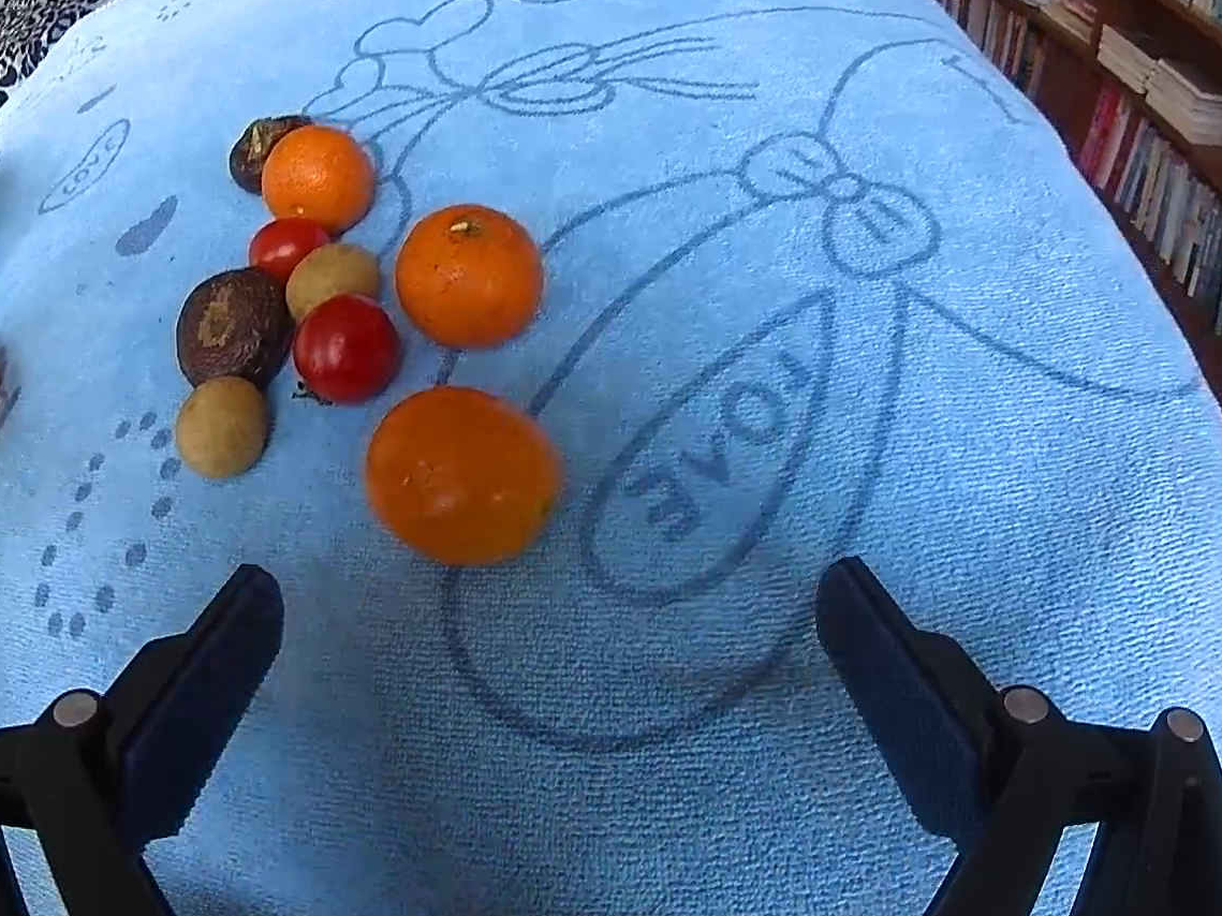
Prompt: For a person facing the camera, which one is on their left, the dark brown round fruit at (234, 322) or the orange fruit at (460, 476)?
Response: the orange fruit

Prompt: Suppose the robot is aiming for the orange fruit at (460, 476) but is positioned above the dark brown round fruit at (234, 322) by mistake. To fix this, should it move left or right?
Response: right

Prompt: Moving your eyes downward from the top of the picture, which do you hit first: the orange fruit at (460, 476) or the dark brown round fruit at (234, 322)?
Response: the dark brown round fruit

